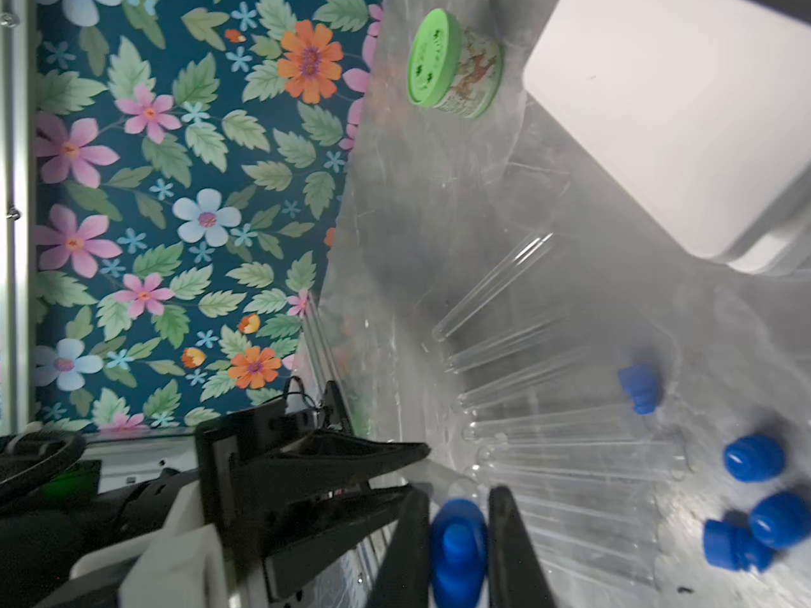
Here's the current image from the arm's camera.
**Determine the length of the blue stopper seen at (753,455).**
2.1 centimetres

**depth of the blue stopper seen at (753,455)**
15.5 centimetres

